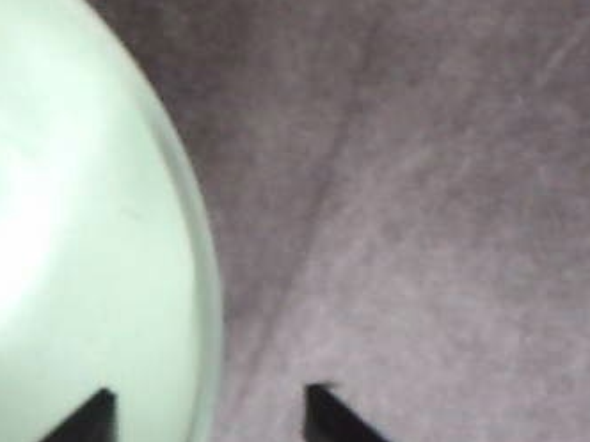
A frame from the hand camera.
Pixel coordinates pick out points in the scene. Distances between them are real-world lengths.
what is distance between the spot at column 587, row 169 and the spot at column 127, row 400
Around 4 inches
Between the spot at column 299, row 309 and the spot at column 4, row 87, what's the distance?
Around 3 inches
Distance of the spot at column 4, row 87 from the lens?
Around 6 inches
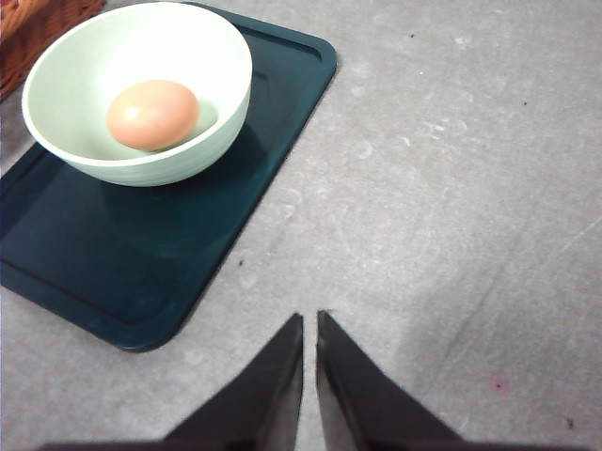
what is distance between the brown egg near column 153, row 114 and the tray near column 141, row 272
Around 4 inches
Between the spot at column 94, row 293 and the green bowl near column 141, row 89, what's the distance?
Around 5 inches
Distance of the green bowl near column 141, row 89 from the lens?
Around 11 inches
